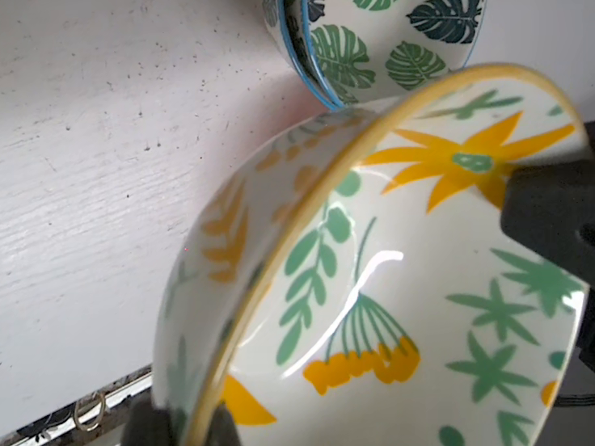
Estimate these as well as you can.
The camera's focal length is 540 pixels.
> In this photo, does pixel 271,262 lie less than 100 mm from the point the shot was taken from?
Yes.
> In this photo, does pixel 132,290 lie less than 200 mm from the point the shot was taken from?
No.
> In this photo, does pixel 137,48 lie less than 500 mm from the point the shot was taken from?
Yes.
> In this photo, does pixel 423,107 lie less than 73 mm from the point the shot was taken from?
No.
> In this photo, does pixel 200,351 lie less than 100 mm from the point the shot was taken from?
Yes.
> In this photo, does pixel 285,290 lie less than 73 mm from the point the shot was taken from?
No.
